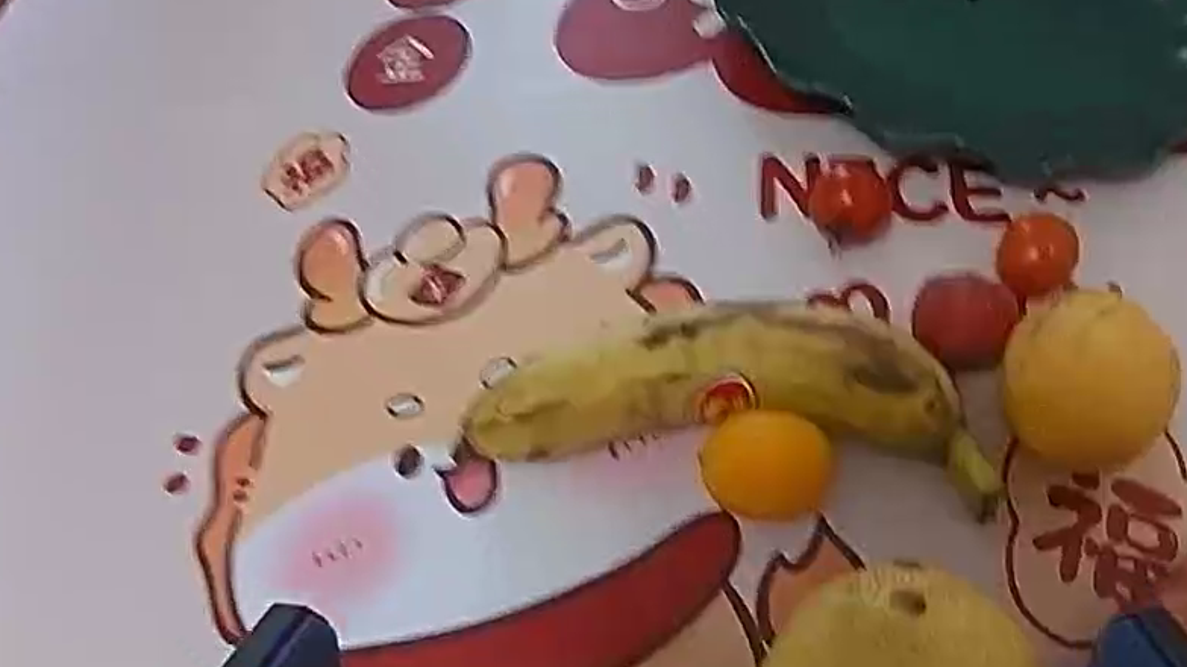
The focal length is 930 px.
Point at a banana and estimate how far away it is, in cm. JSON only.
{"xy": [699, 364], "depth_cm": 25.5}
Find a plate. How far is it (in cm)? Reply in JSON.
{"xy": [969, 2], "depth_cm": 37.8}
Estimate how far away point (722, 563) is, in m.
0.258
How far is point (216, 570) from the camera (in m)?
0.253
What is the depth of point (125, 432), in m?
0.277
